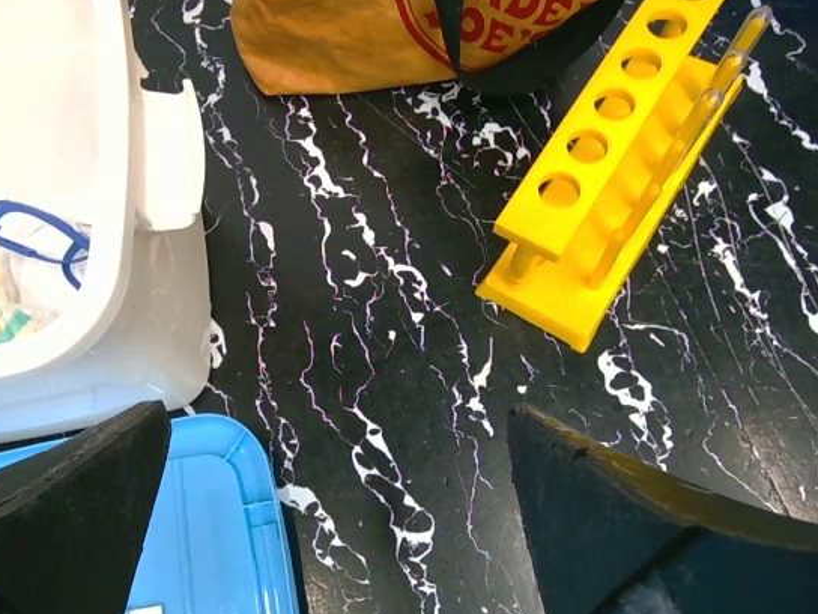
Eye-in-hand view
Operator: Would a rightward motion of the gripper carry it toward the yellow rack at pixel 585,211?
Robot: Yep
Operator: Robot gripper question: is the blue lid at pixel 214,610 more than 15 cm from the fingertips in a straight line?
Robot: Yep
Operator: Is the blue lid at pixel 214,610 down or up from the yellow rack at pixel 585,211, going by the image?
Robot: Down
